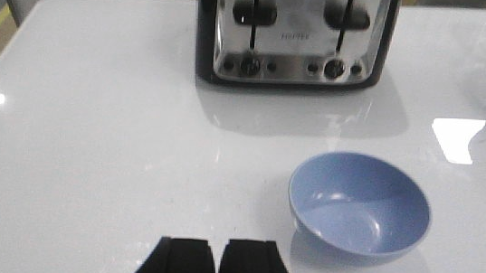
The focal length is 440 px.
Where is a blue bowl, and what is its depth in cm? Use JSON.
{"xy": [361, 208], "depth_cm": 48.5}
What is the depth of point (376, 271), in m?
0.438
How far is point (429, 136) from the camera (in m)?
0.582
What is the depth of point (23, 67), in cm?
66.4
